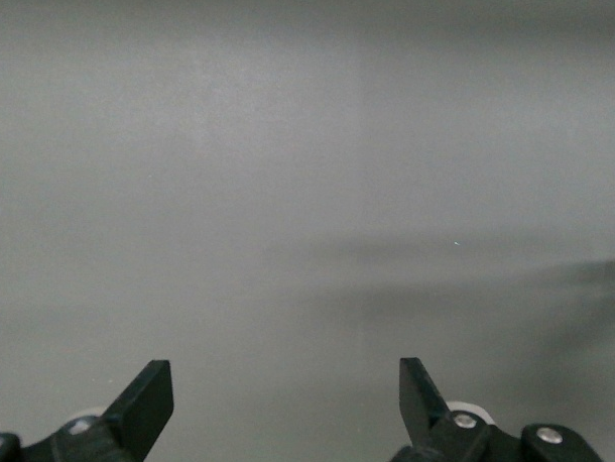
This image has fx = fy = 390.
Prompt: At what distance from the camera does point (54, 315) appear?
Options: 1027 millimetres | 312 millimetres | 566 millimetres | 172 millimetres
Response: 566 millimetres

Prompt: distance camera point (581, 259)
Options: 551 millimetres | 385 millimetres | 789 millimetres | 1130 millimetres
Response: 551 millimetres

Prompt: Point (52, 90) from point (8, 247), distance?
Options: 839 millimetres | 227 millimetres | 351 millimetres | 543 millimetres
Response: 227 millimetres

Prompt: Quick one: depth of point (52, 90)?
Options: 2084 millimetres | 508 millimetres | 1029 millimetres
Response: 508 millimetres

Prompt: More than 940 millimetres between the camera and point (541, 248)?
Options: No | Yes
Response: No

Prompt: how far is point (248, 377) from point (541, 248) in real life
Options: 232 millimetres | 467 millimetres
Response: 467 millimetres

